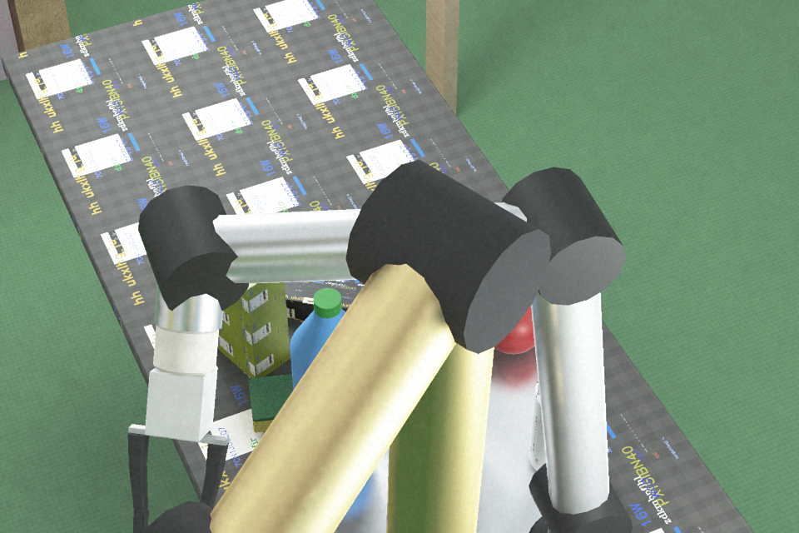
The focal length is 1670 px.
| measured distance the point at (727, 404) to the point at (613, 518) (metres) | 1.35 |
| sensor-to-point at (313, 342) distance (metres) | 1.81 |
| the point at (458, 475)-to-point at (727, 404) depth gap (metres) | 1.68 |
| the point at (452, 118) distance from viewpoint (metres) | 2.45 |
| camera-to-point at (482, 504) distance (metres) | 1.99 |
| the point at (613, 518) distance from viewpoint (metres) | 1.80 |
